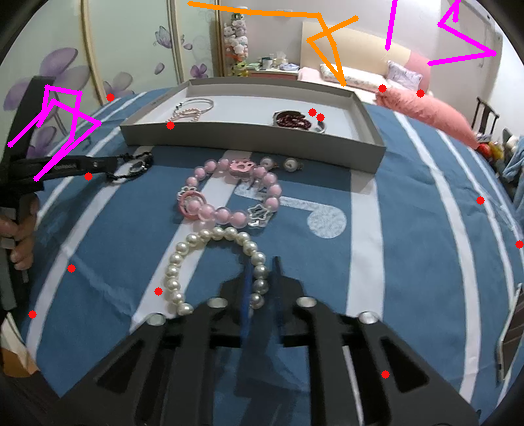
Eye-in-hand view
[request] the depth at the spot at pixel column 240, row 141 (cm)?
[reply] The camera is 19.7cm from the spot at pixel column 240, row 141.
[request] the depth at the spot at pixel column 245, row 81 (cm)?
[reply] It's about 32.1cm away.
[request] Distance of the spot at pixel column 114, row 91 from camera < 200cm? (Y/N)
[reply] Y
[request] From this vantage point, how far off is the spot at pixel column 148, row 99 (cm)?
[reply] It's about 37.7cm away.
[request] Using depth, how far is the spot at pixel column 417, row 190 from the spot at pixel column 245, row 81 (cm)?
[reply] My estimate is 33.6cm.
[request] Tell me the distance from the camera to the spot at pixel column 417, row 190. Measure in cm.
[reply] Close to 17.8cm.
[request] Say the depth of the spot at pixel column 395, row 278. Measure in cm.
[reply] I'd say 11.9cm.
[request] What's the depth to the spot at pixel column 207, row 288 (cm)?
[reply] It's about 12.0cm away.
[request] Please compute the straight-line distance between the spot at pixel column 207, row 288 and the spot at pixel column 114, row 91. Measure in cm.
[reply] I get 121.6cm.
